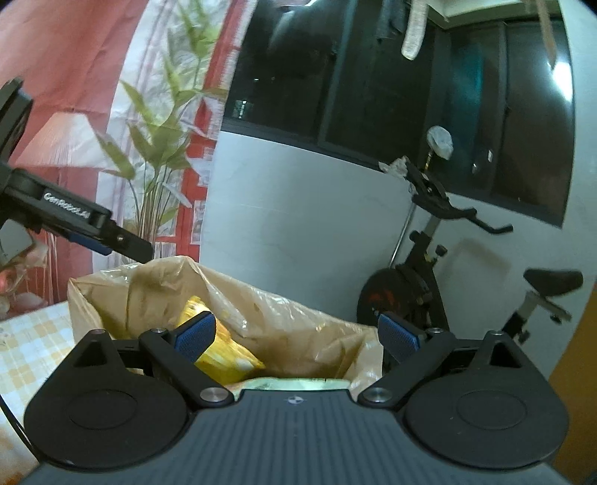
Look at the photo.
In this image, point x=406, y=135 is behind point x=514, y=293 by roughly 65.4 cm.
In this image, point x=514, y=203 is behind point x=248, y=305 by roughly 67.2 cm.
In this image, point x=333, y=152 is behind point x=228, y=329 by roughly 102.0 cm.
